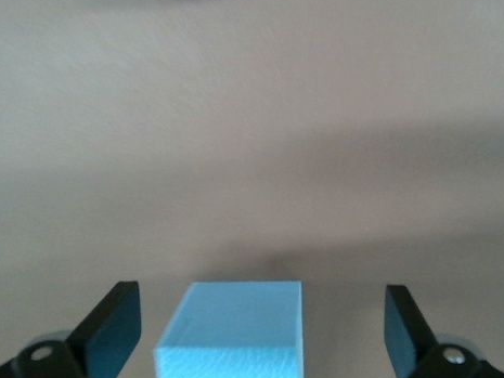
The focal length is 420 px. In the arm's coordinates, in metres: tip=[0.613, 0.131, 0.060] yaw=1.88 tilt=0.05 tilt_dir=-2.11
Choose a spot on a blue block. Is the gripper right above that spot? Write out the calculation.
Blue block: at (233, 339)
Where the gripper would land: (277, 243)
Gap right in the image ~ -0.014 m
Gap up in the image ~ -0.020 m
Image right, in the arm's axes = (cos(yaw), sin(yaw)) = (cos(1.88), sin(1.88)) = (-0.304, 0.953)
Image up, in the arm's axes = (-sin(yaw), cos(yaw)) = (-0.953, -0.304)
Move = gap right * image right + gap up * image up = -0.014 * (-0.304, 0.953) + (-0.020) * (-0.953, -0.304) = (0.023, -0.007) m
New position = tip + move = (0.613, 0.131) + (0.023, -0.007) = (0.636, 0.124) m
Distance to move = sqrt(0.023**2 + (-0.007)**2) = 0.024 m
Lined up (within 0.02 m)? 0.024 >= 0.02, so no
